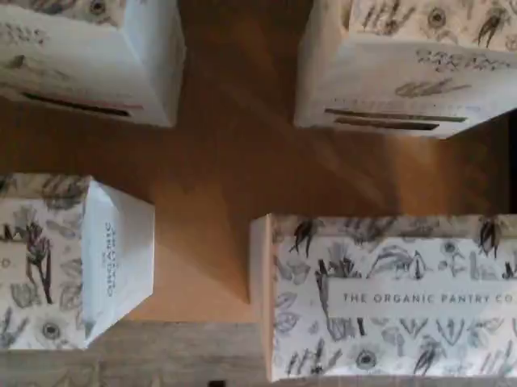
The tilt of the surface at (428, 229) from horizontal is 24 deg.
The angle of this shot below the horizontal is 84 deg.
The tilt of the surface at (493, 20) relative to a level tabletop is 8 deg.
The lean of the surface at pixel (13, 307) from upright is 83 deg.
